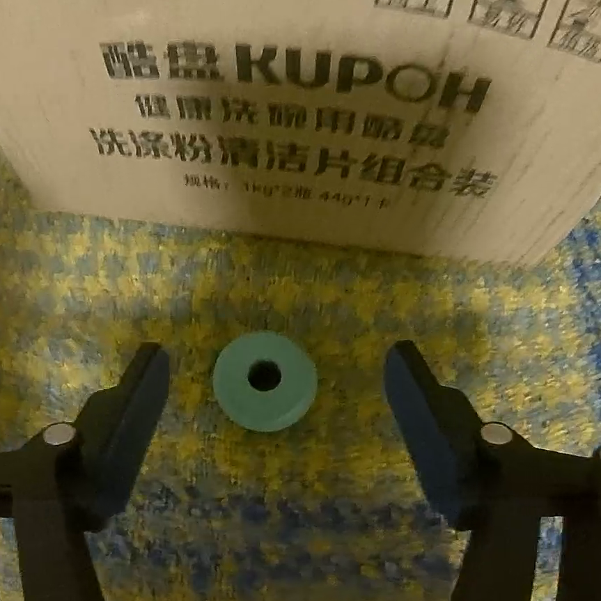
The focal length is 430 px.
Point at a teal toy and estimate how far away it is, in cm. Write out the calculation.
Pixel: (263, 380)
Opposite edges: (227, 345), (300, 418)
Span in the image = √((300 - 227)² + (418 - 345)²) = 103 px
Physical span ≈ 3.4 cm
Depth = focal length · physical span / span in the image = 430 · 3.4 / 103 = 14.2 cm
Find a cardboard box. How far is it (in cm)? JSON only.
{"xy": [310, 28], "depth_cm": 9.1}
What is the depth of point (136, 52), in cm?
10.3
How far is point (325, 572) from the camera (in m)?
0.11
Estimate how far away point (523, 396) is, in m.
0.14
